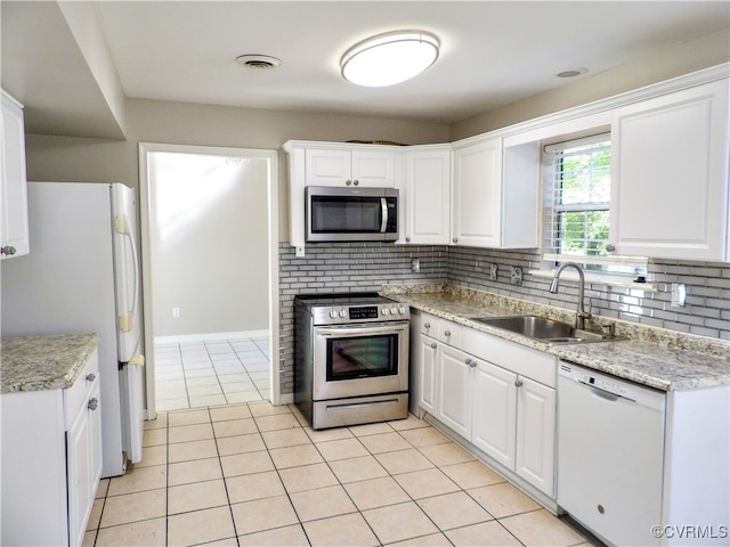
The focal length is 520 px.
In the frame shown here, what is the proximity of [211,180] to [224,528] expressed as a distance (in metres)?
4.69

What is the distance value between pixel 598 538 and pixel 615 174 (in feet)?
5.66

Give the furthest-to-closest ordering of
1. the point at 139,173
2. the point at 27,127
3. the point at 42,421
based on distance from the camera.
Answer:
1. the point at 139,173
2. the point at 27,127
3. the point at 42,421

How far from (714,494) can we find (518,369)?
99 cm

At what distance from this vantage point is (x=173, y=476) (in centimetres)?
305

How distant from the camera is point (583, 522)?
2.41 m

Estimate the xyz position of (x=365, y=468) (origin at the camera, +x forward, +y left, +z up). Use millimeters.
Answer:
(3152, -3, -1182)

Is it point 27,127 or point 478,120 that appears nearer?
point 27,127

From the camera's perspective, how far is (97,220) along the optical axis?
2814mm

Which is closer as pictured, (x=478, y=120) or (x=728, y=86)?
(x=728, y=86)

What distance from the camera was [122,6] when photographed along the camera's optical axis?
2.22 metres

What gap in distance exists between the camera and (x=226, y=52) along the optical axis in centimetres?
279

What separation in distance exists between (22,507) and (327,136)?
320 cm

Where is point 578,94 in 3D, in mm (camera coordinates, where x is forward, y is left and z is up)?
(3227, -1322, 1111)

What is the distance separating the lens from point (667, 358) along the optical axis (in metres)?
2.35

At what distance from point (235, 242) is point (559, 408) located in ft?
15.9

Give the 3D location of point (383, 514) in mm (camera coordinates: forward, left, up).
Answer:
(2648, -96, -1224)

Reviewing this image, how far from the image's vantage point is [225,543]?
2.40 m

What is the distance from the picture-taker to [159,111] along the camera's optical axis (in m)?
3.82

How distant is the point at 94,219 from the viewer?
281 centimetres

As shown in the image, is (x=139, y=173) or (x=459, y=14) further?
(x=139, y=173)

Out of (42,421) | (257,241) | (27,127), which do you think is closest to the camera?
(42,421)

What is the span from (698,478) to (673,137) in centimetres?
143
